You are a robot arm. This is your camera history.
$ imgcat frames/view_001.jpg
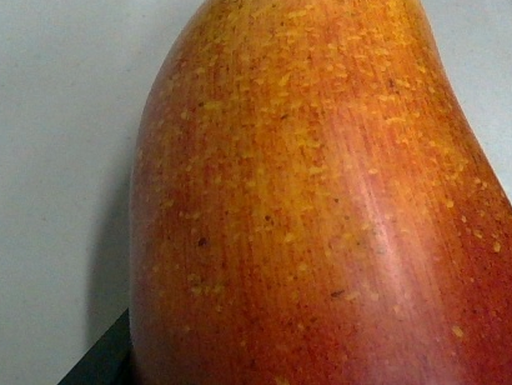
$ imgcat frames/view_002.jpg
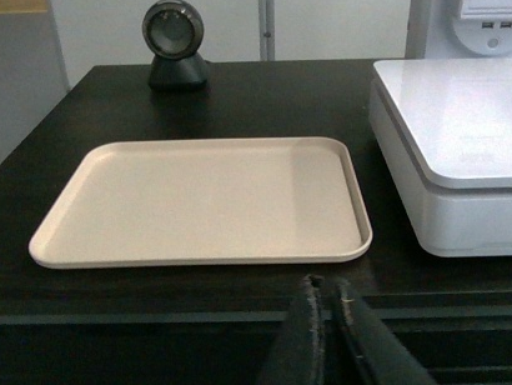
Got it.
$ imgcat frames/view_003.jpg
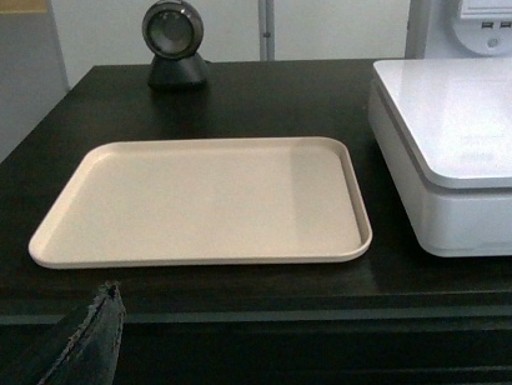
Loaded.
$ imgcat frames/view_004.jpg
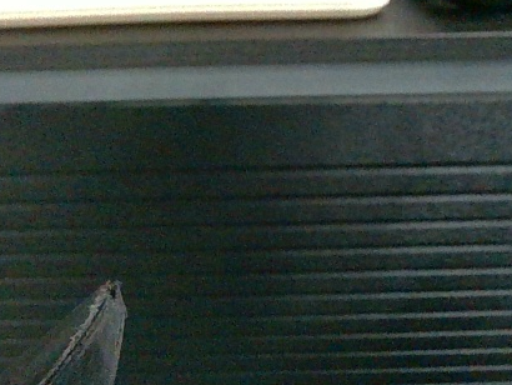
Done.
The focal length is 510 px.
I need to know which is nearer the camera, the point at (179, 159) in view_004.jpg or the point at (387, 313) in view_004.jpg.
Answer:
The point at (179, 159) in view_004.jpg
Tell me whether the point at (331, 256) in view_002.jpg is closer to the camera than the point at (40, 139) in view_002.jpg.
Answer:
Yes
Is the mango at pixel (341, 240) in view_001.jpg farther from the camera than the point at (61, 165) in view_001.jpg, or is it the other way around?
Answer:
The point at (61, 165) in view_001.jpg
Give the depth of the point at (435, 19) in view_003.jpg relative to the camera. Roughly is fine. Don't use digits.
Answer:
Sixty-five centimetres
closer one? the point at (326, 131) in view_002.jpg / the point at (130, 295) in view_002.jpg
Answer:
The point at (130, 295) in view_002.jpg
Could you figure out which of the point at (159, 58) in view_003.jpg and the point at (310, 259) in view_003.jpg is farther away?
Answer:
The point at (159, 58) in view_003.jpg
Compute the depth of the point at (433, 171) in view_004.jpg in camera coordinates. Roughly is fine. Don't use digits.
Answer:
Thirty-three centimetres
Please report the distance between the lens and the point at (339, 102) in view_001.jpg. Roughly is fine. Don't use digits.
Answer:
Six centimetres
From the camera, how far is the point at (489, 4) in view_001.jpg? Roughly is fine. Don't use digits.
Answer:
Thirteen centimetres
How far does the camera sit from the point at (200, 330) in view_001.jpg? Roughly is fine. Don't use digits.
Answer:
Six centimetres
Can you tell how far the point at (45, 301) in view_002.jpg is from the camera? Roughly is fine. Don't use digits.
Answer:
Forty-one centimetres
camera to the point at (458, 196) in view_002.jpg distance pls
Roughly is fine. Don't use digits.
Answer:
Thirty-eight centimetres
